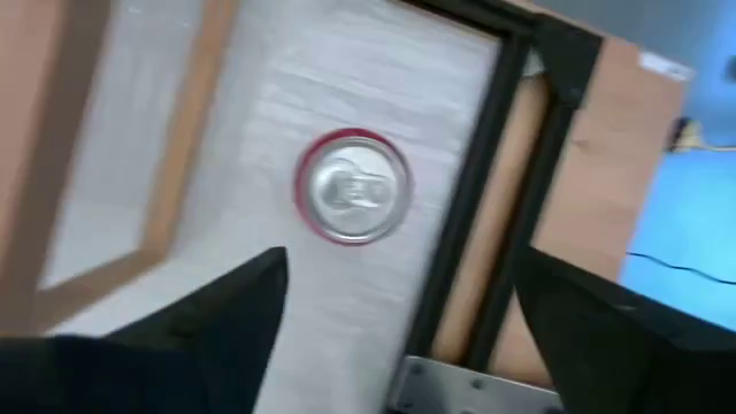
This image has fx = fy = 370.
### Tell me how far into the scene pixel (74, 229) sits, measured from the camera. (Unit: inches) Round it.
12 inches

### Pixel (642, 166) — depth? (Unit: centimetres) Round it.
34 centimetres

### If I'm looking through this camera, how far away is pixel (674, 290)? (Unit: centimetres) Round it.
37 centimetres

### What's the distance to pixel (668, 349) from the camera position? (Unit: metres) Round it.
0.06 metres

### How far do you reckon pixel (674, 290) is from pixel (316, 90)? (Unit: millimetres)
400 millimetres

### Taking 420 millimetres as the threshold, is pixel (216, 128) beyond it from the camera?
no

